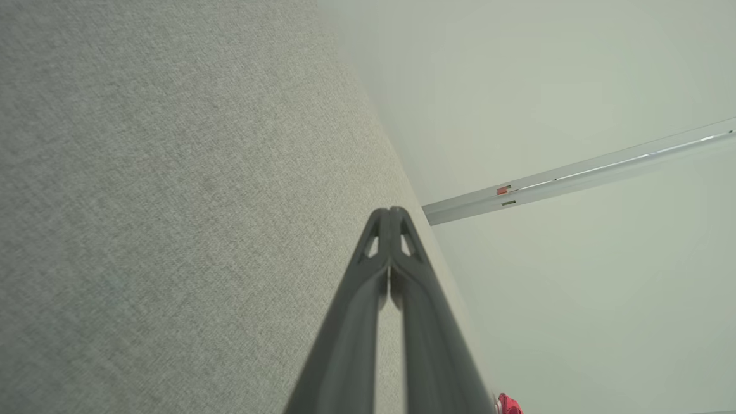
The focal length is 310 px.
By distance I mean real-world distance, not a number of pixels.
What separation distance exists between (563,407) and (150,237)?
149.8 centimetres

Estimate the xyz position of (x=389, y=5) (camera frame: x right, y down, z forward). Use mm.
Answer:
(45, -420, 623)

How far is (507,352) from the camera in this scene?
105.5 centimetres

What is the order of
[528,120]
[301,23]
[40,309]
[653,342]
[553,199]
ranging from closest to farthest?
[40,309]
[301,23]
[528,120]
[553,199]
[653,342]

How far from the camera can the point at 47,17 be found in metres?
0.130

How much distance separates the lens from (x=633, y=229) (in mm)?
724

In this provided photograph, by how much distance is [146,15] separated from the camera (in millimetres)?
171

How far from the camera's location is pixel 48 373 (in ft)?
0.368

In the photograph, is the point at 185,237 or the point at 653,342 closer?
the point at 185,237

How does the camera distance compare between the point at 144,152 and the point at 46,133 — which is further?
the point at 144,152

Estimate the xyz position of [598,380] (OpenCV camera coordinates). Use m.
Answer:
(0.795, 0.603, 1.014)

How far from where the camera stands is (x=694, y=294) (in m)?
0.738

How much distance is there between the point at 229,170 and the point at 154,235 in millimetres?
58

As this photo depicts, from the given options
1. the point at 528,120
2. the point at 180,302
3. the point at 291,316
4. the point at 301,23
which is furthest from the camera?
the point at 528,120

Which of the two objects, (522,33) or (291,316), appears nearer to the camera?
(291,316)

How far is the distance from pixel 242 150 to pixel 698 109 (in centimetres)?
84.1

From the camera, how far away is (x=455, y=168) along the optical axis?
771 millimetres

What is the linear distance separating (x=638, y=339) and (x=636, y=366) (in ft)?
0.401

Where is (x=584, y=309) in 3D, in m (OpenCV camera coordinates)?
(0.646, 0.308, 0.888)

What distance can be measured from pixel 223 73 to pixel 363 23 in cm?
55.0

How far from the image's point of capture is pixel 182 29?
19.0 cm

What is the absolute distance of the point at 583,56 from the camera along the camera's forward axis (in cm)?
57.5

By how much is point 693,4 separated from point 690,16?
2.0 cm
